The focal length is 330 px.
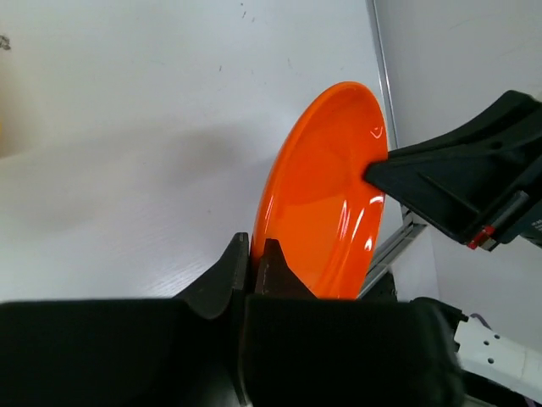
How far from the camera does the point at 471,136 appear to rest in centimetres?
23.4

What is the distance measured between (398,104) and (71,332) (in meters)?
0.751

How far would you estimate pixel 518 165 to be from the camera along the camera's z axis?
0.198 metres

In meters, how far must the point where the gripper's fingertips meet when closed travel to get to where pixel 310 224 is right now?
0.063

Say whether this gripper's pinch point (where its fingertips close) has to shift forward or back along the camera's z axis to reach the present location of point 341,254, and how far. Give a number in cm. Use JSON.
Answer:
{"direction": "forward", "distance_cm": 8.1}

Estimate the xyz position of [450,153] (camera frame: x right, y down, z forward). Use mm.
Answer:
(111, -32, 204)

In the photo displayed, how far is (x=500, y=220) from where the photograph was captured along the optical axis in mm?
210

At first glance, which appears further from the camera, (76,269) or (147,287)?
(147,287)

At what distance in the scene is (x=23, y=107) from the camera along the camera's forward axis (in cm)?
25.1

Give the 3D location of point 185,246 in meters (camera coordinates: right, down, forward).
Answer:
(-0.089, 0.041, 0.346)

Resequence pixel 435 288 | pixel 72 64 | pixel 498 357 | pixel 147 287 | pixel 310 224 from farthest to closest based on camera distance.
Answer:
pixel 435 288, pixel 498 357, pixel 147 287, pixel 72 64, pixel 310 224

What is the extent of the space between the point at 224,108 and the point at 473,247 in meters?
0.281

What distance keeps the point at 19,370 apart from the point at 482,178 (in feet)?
0.776

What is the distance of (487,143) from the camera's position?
201mm

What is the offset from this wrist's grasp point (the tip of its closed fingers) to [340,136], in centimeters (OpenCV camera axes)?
(4.8, -5.9, 4.9)

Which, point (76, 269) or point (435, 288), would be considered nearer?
point (76, 269)

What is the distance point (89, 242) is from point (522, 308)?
0.787 metres

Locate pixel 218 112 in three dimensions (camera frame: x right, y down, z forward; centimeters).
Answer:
(-5.8, -10.5, 37.2)

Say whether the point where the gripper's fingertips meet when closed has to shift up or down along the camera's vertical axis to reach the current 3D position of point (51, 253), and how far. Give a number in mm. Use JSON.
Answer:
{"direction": "down", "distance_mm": 21}

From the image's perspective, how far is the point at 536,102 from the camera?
0.732 feet

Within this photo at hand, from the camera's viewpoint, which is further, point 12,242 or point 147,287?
point 147,287

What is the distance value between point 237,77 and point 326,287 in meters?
0.274

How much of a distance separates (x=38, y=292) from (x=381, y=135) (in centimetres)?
28.2

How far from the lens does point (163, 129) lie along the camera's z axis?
1.077 feet

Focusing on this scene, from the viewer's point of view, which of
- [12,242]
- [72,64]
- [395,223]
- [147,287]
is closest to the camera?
[12,242]

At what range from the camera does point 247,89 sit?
0.399 metres

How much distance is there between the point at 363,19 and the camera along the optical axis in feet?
1.870
